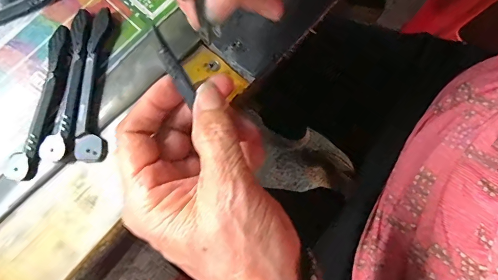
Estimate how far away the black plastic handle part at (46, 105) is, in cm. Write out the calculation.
Opposite edges: (69, 30), (15, 181)
Real size: about 10.9 cm
Size in the image = sqrt((69 - 15)^2 + (181 - 30)^2) = 160 px
Focal length: about 360 px
Distance = focal length * real size / size in the image = 360 * 10.9 / 160 = 24.5 cm
